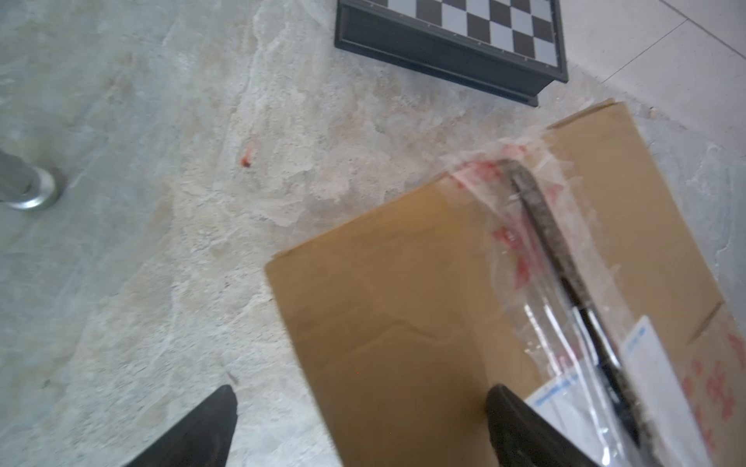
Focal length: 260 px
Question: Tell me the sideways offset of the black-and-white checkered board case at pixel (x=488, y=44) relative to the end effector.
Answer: 0.131 metres right

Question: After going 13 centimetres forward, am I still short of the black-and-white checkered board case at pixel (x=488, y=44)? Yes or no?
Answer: Yes

